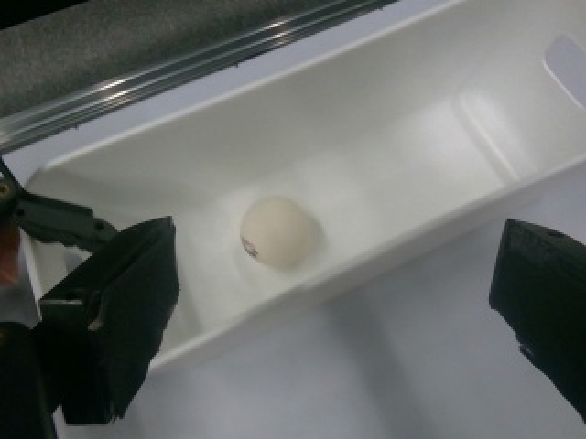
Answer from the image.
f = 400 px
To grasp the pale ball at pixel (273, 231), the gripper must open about 4.8 centimeters.
